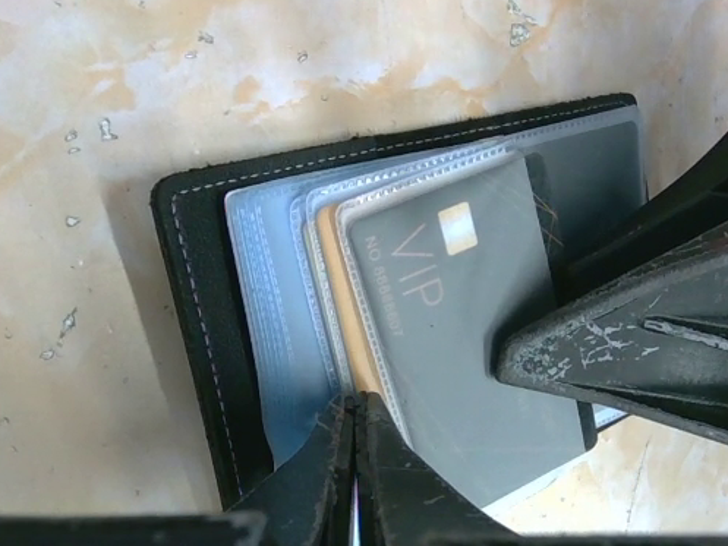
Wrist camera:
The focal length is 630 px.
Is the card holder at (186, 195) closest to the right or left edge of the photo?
left
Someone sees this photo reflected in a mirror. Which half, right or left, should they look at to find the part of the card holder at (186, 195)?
right
